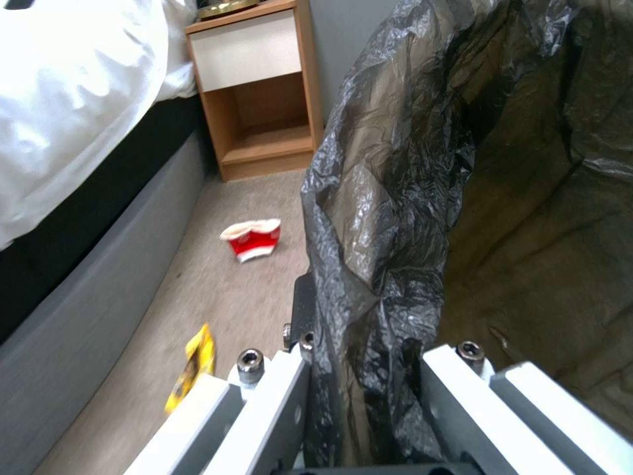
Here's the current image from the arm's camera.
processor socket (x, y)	No processor socket visible
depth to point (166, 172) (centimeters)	87.3
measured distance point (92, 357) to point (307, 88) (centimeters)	82.6
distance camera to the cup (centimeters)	88.3
